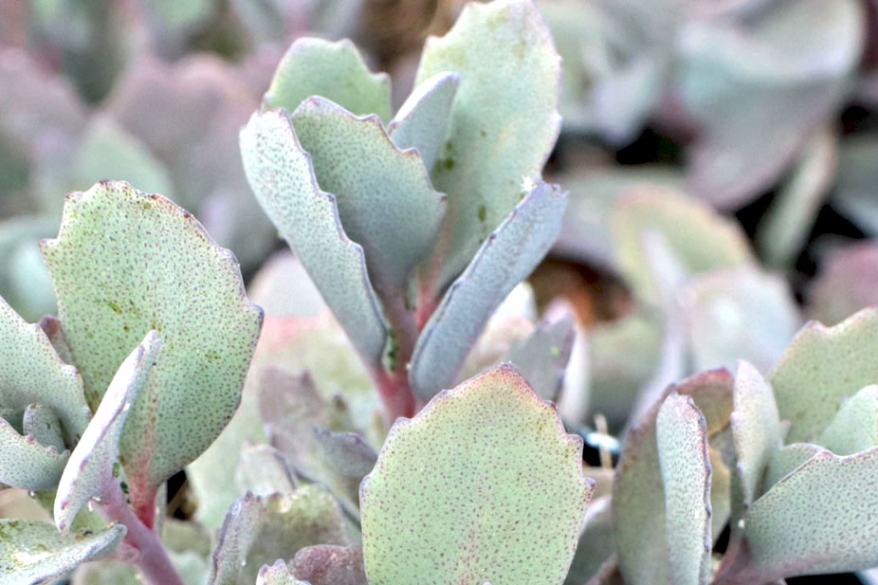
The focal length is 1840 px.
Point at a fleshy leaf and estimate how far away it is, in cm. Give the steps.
Location: (161, 304)
Edges: (109, 182), (193, 458)
Size in pixels = √((193 - 109)² + (458 - 182)²) = 288 px
Real size ≈ 2.9 cm
Depth = focal length × real size / size in pixels = 1840 × 2.9 / 288 = 18.5 cm
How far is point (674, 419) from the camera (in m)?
0.18
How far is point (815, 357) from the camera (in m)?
0.20
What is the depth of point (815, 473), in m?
0.18
